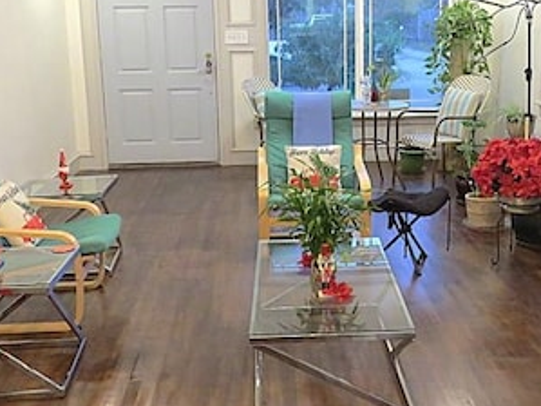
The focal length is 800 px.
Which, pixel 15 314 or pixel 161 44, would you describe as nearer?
pixel 15 314

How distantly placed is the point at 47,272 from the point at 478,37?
4.83m

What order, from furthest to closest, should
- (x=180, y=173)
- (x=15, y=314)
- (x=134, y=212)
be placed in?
(x=180, y=173)
(x=134, y=212)
(x=15, y=314)

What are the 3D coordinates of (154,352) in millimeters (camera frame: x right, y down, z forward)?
(-512, 668, 3615)

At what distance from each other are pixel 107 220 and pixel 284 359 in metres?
1.69

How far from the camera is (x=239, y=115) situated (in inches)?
293

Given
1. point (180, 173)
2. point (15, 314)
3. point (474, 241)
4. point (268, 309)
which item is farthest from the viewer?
point (180, 173)

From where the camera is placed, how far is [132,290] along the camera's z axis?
173 inches

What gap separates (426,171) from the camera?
7143 millimetres

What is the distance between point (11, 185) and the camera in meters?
4.17

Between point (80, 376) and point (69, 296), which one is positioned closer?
point (80, 376)

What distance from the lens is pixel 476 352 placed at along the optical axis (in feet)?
11.4

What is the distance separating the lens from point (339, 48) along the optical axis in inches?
300

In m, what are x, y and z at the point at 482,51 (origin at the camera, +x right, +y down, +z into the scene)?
(1.89, -1.35, 6.98)

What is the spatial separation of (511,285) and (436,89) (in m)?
3.69

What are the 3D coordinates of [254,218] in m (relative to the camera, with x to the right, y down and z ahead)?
(-0.11, 0.11, 5.73)

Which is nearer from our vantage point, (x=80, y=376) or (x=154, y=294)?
(x=80, y=376)

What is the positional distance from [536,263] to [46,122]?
397 cm

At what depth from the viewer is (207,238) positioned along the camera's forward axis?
17.4ft

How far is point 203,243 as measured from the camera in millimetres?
5189

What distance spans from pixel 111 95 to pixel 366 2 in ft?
8.32

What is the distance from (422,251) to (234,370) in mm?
1732

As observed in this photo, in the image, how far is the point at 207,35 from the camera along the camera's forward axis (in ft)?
24.2
